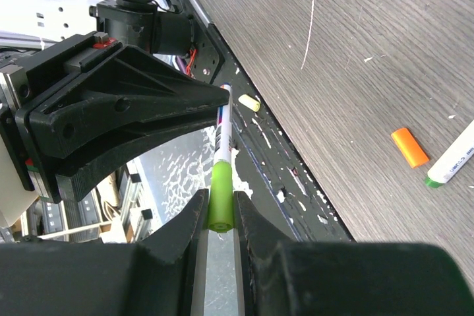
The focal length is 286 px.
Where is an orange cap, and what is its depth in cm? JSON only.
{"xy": [409, 147], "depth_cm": 21.2}
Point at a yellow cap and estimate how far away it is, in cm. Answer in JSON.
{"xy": [249, 101], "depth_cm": 36.0}
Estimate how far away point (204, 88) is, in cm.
19.7
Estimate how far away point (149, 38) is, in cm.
40.1
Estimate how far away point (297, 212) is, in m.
0.327
